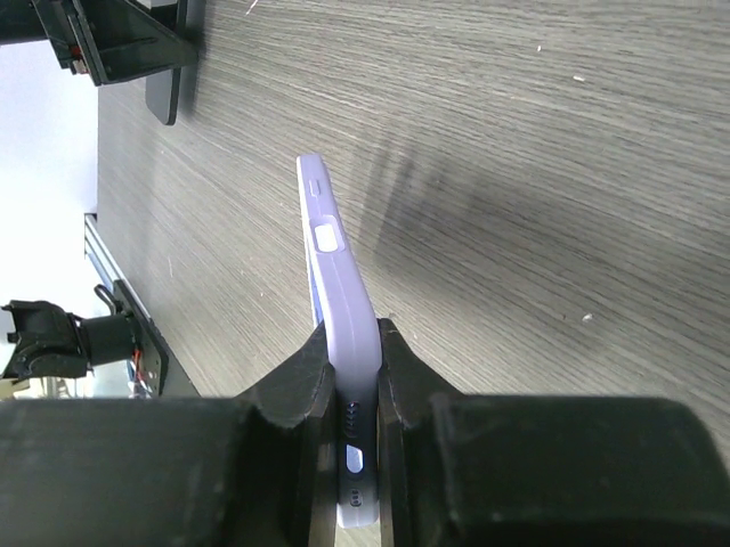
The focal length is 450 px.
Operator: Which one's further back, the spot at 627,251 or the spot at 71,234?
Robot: spot at 71,234
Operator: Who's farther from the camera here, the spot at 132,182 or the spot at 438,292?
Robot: spot at 132,182
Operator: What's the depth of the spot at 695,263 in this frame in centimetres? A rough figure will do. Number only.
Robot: 14
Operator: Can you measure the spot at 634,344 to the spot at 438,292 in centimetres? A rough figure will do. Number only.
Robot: 9
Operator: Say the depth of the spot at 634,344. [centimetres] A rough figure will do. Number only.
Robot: 16
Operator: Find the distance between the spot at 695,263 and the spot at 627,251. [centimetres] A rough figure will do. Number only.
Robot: 2
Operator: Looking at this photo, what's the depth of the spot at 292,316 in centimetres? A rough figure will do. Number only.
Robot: 32
